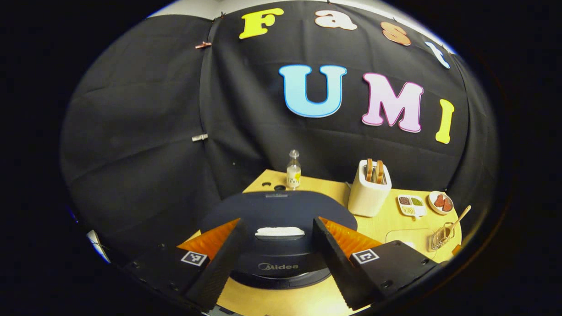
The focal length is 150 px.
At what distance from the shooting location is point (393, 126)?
543 millimetres

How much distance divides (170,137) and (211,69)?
1.804 ft

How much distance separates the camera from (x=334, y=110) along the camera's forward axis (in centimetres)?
62.6

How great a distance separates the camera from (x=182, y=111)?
0.662 meters

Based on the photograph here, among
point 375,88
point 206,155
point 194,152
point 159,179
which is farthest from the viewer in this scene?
point 206,155

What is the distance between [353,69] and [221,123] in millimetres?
813

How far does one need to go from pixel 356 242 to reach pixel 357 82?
724mm

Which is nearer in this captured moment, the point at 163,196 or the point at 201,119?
the point at 163,196

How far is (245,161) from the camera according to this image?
0.890 meters

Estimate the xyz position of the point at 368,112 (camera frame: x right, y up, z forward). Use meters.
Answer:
(0.415, 0.244, 0.572)

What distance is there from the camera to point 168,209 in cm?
61.9

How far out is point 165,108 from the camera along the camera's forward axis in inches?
21.80

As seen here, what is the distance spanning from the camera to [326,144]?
70.0cm

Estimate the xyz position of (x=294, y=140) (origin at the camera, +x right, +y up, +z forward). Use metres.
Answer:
(0.070, 0.101, 0.748)

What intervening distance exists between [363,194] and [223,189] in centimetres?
89.0

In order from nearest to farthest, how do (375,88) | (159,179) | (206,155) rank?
(375,88)
(159,179)
(206,155)

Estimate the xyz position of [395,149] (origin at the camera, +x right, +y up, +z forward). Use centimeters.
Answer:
(57.8, 5.2, 57.4)

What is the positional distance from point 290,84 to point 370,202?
68.5 centimetres

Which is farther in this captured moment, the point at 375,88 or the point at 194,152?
the point at 194,152

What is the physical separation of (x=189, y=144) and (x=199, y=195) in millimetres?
397

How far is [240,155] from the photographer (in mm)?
876

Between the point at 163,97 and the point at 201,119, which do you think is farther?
the point at 201,119

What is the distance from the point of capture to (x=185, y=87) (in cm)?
62.7
